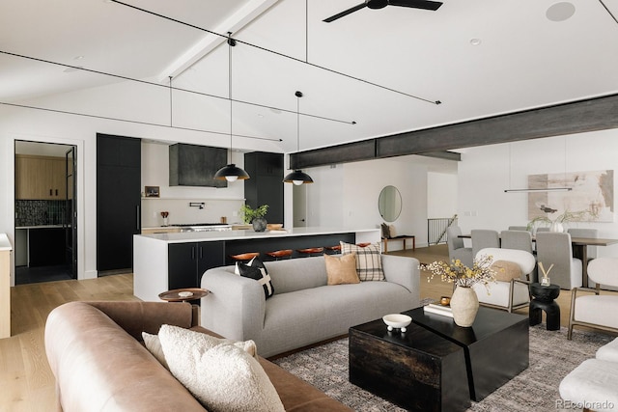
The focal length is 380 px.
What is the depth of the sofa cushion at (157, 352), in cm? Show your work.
Edges: (142, 332), (168, 369)
True span ≈ 18.0 cm
Span in pixels = √((168 − 142)² + (369 − 332)²) = 45 px
Distance = focal length × true span ÷ span in pixels = 380 × 18.0 ÷ 45 = 152.0 cm
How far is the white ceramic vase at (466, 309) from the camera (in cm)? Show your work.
Edges: (464, 287), (464, 327)
True span ≈ 28.8 cm
Span in pixels = 327 − 287 = 40 px
Distance = focal length × true span ÷ span in pixels = 380 × 28.8 ÷ 40 = 273.6 cm
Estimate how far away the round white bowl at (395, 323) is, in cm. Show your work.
Edges: (382, 317), (412, 321)
True span ≈ 20.8 cm
Span in pixels = √((412 − 382)² + (321 − 317)²) = 30 px
Distance = focal length × true span ÷ span in pixels = 380 × 20.8 ÷ 30 = 263.5 cm
